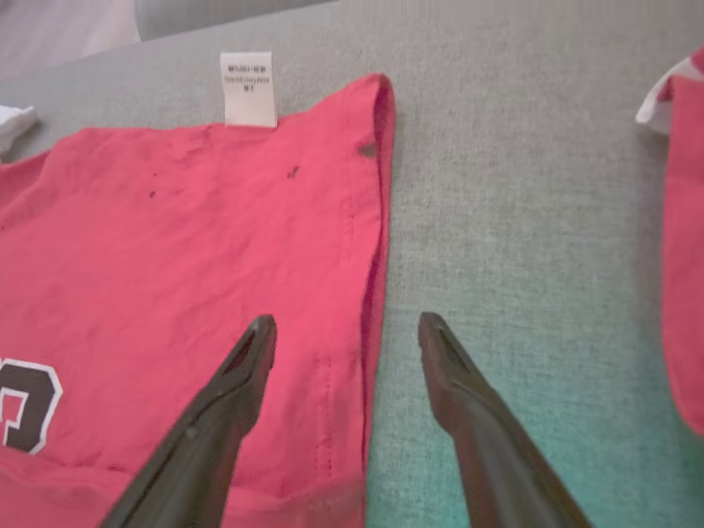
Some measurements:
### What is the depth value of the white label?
18.2 cm

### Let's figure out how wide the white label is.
2.7 cm

